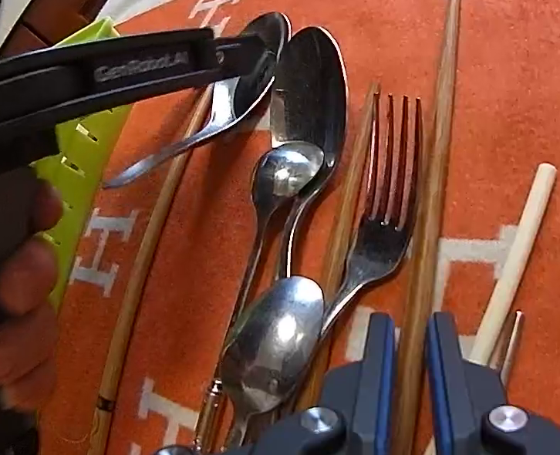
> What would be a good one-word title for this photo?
Utensils
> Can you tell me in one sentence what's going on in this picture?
Grippers are positioned over metal spoons, a fork and several chopsticks spread out on a patterned cloth, with one gripper by a spoon at the top and a hand at the left edge.
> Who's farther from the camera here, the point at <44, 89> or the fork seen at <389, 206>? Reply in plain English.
The fork seen at <389, 206>, I'd say.
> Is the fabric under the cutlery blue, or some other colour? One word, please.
Orange
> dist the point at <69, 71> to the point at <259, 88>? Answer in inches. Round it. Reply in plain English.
Roughly 4 inches.
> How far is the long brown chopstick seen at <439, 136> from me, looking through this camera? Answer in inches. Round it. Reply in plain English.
Close to 6 inches.
